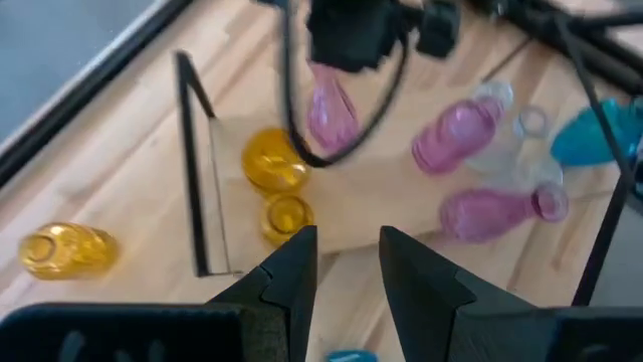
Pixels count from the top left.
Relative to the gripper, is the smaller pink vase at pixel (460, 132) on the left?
No.
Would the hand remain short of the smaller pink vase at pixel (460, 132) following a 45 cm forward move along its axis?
No.
